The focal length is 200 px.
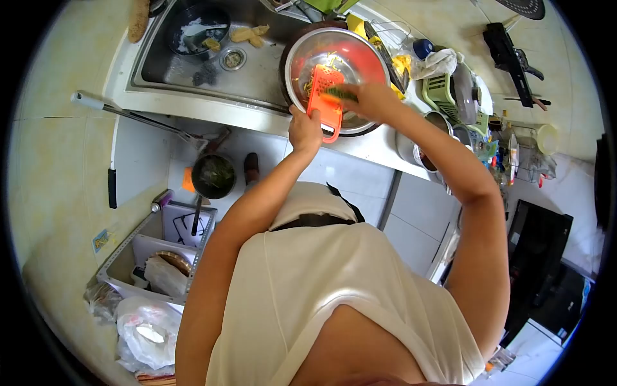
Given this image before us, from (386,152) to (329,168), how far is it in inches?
29.76

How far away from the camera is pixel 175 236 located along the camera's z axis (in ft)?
3.541

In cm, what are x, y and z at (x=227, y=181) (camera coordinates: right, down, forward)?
(-49.2, -0.9, 112.6)

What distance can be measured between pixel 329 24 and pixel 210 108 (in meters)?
0.433

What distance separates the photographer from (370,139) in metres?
0.633

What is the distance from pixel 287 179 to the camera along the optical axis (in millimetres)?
355

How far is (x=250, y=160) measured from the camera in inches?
49.43

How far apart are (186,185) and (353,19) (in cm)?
129.3

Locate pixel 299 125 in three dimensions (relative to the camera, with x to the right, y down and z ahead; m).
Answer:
(-0.019, -0.115, 0.385)

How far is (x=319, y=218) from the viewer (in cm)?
35.0

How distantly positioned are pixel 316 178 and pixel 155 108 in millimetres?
1142

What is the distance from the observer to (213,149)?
3.607 feet

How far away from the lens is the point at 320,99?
0.433m

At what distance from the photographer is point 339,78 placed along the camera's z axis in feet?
1.609

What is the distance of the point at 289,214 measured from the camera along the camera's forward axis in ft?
1.163

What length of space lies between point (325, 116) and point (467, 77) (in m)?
0.597

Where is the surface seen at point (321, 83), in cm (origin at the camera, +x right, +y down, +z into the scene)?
(3.1, -25.1, 45.6)

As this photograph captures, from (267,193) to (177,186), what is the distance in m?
1.177

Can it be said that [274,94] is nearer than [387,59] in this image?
No
